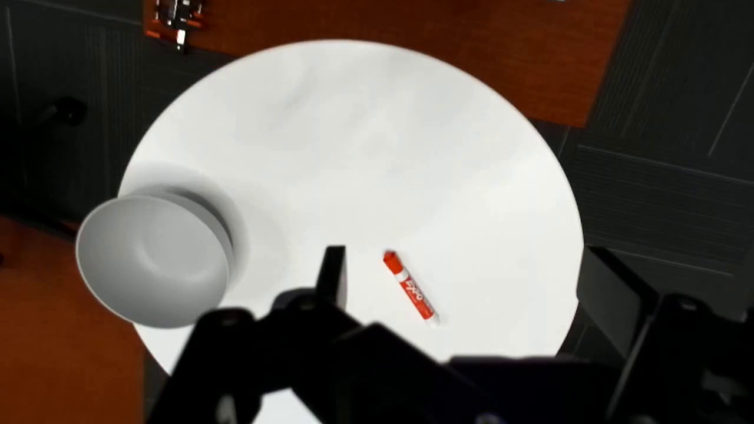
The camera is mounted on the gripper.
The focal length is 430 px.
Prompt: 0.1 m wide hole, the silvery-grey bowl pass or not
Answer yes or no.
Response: no

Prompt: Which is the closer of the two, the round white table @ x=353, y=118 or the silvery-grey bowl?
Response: round white table

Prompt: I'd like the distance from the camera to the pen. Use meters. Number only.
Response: 0.56

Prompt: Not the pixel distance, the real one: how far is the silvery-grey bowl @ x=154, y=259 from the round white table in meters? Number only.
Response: 0.32

